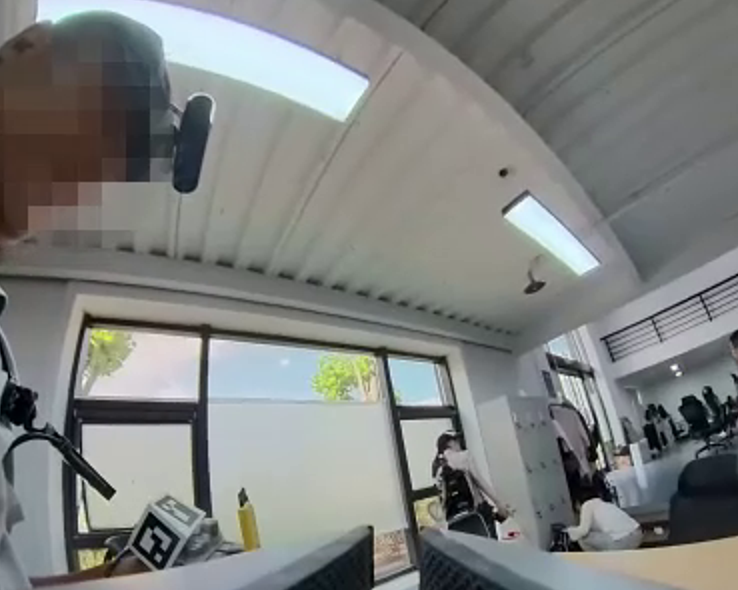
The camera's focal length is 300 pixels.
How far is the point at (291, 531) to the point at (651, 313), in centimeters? 687.6 cm.
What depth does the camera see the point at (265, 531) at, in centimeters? 170.1 cm.
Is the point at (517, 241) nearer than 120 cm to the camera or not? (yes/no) No.
